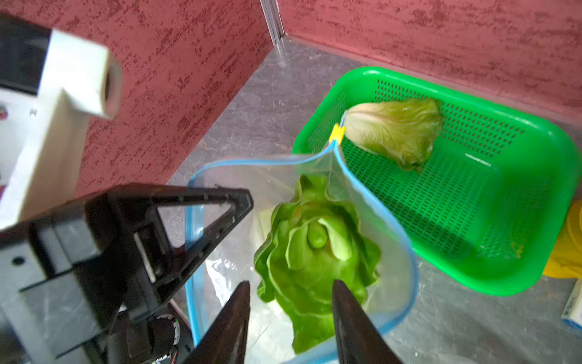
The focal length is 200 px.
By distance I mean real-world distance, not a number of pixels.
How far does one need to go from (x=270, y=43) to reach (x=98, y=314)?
0.792 metres

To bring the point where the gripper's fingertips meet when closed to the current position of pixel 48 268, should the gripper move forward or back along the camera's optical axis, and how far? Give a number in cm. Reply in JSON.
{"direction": "back", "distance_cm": 2.3}

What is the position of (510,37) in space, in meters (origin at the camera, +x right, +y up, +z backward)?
(0.400, 0.235, -0.364)

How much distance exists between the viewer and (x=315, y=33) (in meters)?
0.617

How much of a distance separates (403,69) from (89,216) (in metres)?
0.651

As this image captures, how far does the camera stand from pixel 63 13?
0.324m

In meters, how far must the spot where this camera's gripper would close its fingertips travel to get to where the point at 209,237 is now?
0.068

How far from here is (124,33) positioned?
1.294 feet

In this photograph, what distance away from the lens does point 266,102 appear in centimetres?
57.9

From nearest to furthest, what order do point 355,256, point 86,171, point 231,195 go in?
point 231,195 → point 355,256 → point 86,171

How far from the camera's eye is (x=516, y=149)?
0.339 meters

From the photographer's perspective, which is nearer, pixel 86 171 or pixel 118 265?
pixel 118 265

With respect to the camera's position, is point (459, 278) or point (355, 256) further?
point (459, 278)

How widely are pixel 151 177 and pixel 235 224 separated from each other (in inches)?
21.70

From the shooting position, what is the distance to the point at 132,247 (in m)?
0.103

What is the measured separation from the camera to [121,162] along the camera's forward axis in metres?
0.495

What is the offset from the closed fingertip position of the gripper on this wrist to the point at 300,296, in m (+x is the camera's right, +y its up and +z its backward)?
(0.011, -0.042, -0.076)

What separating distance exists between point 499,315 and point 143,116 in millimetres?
770

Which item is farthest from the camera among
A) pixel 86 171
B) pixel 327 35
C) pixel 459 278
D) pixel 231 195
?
pixel 327 35

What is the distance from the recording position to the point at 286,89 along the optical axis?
57.9 centimetres

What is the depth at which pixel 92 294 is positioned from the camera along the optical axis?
0.080 meters

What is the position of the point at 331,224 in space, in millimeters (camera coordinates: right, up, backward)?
(36, -35, -167)

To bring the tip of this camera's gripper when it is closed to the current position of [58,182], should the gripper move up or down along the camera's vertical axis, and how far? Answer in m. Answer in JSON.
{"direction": "up", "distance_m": 0.049}

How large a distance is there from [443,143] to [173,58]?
0.623 metres

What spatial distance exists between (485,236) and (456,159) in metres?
0.139

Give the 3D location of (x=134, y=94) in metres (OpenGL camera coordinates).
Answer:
(-0.339, 0.173, -0.451)

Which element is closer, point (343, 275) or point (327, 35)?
point (343, 275)
